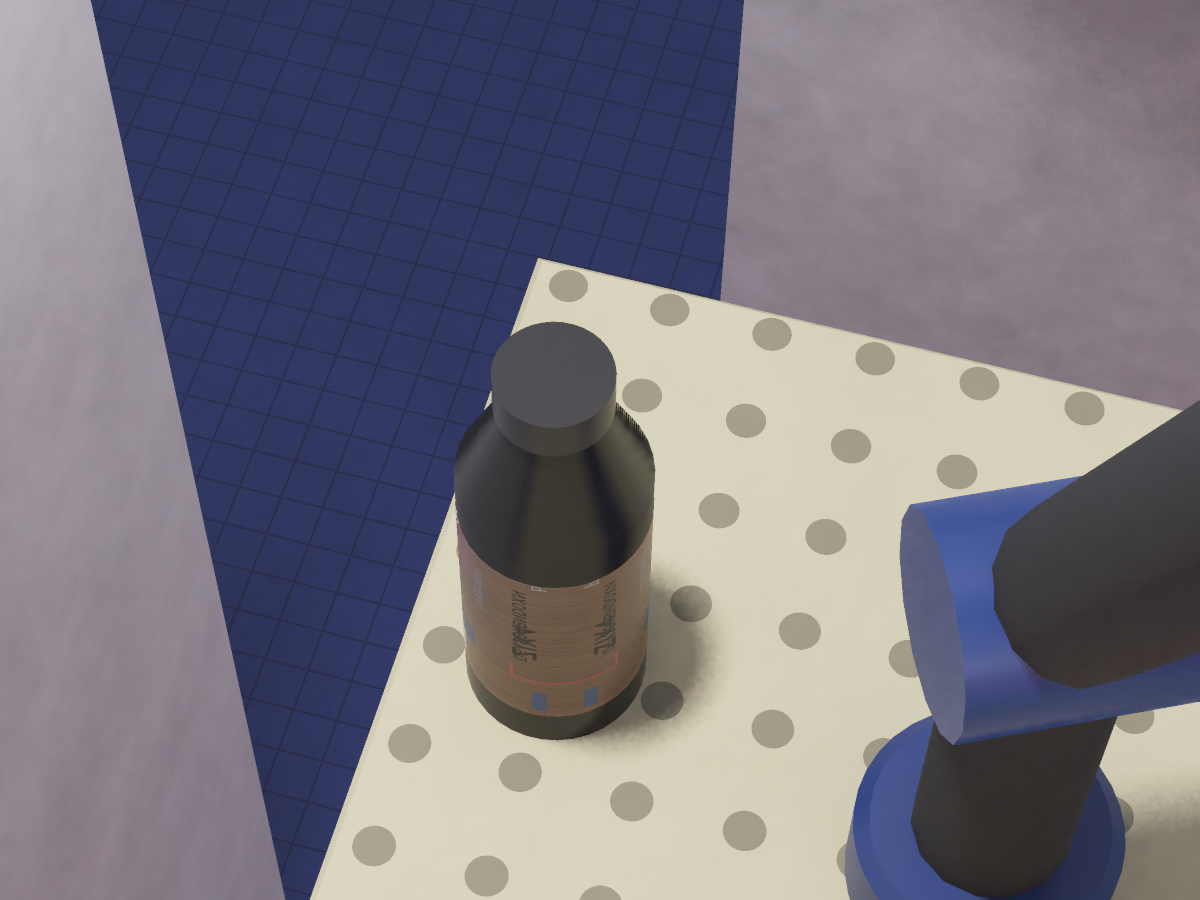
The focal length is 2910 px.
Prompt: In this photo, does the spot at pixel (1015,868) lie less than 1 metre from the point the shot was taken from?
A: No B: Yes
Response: B

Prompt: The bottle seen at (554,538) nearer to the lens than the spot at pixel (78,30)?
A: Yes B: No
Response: A

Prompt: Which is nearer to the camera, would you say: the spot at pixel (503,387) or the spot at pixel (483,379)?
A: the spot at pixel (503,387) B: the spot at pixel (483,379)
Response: A

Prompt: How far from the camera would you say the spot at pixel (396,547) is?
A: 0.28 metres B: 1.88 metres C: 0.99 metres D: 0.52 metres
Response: B

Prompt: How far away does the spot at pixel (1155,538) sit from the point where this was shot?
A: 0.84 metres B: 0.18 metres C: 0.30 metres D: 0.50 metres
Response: D

